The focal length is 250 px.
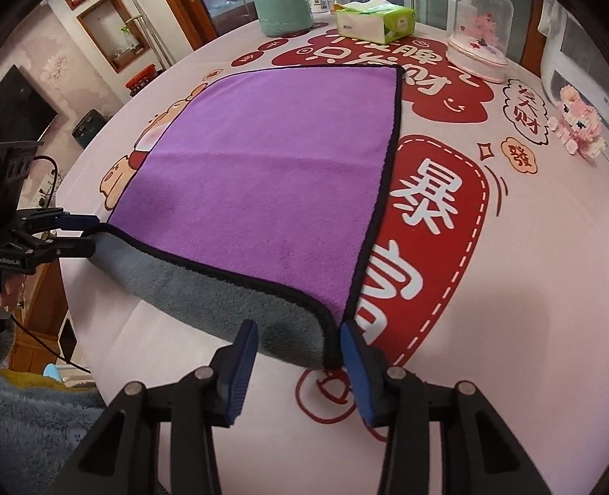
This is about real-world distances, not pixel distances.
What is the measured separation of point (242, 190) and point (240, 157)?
0.043 meters

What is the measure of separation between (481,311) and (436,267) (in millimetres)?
46

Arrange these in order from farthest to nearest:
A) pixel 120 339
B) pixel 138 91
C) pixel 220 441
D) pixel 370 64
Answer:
pixel 138 91 > pixel 370 64 > pixel 120 339 > pixel 220 441

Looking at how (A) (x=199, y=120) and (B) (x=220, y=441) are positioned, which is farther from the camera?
(A) (x=199, y=120)

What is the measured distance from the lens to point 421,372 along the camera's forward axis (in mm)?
126

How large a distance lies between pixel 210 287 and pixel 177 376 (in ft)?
0.258

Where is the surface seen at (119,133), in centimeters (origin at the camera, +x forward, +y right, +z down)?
(34.5, -36.4, -23.5)

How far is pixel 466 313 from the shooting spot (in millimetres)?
134

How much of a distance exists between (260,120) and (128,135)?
29.3cm

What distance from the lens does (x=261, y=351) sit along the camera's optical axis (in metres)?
0.140

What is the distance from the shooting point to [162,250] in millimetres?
186

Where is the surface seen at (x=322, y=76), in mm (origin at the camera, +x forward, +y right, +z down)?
(256, 24, -218)

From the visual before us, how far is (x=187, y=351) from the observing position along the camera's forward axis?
0.517ft

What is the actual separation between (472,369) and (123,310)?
0.292m

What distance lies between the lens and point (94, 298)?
0.196 meters

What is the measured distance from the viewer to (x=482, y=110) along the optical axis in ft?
0.669

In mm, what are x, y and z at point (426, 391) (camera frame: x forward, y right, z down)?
(69, 44, 50)

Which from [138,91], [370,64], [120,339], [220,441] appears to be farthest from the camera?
[138,91]

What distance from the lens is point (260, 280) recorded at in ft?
0.513

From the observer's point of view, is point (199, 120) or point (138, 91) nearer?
point (199, 120)

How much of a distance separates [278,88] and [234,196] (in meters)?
0.168

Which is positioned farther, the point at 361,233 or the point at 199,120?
the point at 199,120

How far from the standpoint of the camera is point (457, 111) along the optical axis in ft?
0.679
